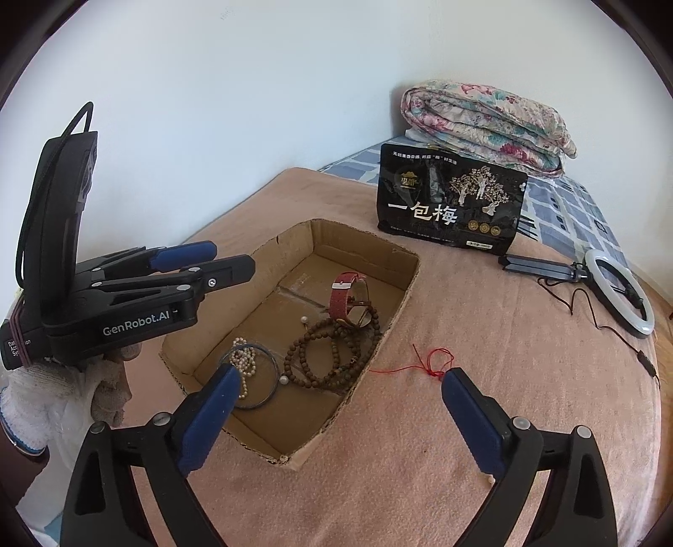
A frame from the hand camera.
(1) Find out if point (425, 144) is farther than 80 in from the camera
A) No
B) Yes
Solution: A) No
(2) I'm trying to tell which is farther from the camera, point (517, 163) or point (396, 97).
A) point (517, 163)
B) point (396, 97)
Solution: B) point (396, 97)
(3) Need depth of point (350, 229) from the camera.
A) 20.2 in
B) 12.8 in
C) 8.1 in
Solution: B) 12.8 in
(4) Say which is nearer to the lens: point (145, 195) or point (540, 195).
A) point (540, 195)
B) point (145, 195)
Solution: B) point (145, 195)
